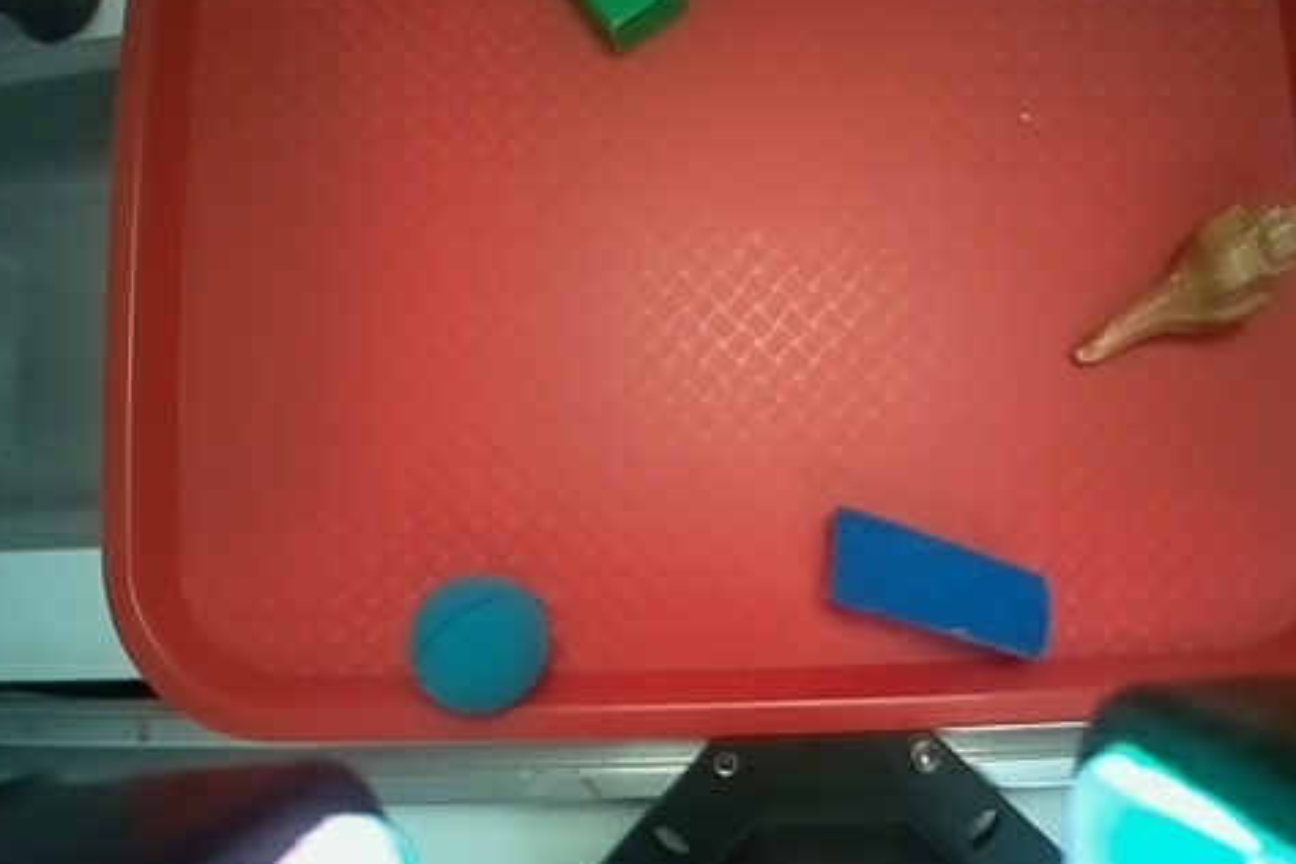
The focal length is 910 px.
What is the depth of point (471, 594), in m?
0.277
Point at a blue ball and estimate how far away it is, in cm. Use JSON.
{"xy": [482, 641], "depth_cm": 27.1}
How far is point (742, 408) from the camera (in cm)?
30.3
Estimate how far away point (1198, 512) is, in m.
0.303
